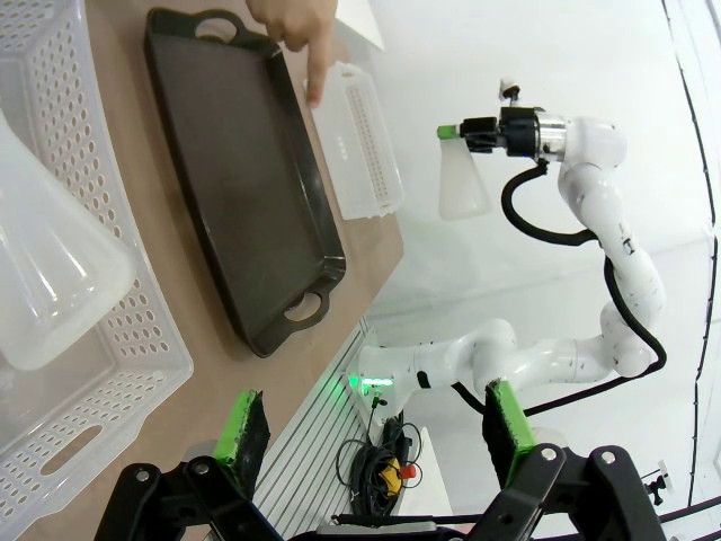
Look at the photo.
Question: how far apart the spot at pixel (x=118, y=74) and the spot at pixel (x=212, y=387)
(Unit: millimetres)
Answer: 317mm

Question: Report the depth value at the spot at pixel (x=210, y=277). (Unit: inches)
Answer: 15.7in

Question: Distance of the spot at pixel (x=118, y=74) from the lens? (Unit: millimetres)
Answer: 305mm

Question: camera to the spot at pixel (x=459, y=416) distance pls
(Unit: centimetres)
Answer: 182.3cm

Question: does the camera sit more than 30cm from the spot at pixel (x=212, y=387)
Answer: Yes

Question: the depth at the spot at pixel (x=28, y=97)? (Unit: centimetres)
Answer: 21.3cm

